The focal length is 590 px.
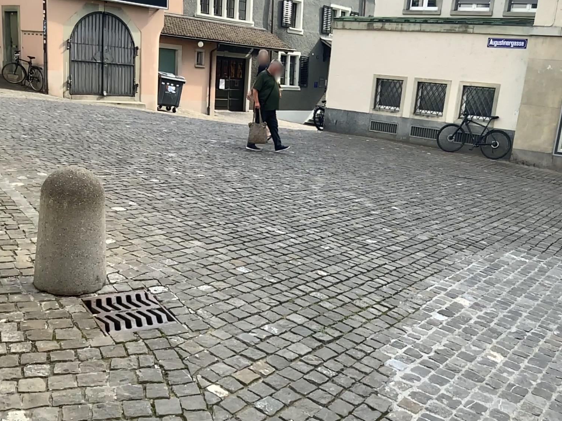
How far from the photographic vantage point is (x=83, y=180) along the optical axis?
332 cm

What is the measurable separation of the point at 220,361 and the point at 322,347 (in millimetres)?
606

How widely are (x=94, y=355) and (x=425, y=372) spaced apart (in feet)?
5.37

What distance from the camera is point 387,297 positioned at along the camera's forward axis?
406cm

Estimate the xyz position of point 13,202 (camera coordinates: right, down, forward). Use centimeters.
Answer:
(-222, -6, 497)

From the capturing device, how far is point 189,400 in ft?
7.97

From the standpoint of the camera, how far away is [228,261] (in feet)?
14.1

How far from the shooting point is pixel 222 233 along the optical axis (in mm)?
4984

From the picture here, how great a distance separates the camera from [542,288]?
16.2 feet

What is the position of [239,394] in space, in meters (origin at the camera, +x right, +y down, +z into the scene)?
(-0.18, 0.79, 2.53)

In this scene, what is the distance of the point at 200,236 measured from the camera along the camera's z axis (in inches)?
189

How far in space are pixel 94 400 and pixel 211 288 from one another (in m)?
1.44

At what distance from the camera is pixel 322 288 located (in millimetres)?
4033

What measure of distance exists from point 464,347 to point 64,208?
2407 mm

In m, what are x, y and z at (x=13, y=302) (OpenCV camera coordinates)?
(-1.41, 0.49, 3.15)

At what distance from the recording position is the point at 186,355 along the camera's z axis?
2.80 metres
